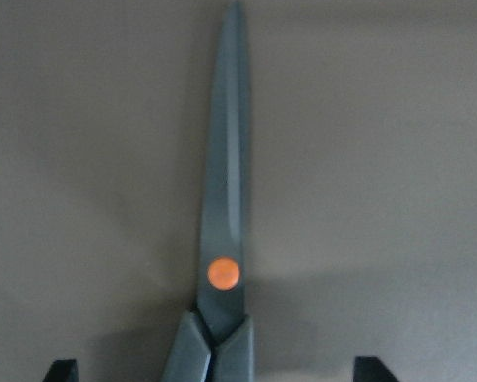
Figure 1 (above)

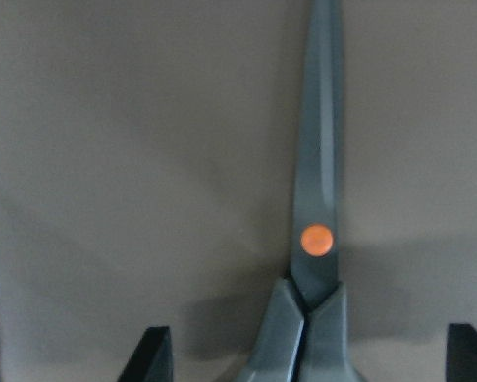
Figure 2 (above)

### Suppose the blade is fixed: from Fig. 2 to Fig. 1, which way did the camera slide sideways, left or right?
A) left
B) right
B) right

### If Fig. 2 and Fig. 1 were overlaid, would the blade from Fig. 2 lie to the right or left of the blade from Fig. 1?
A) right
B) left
A) right

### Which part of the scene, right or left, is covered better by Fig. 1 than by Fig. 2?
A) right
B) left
A) right

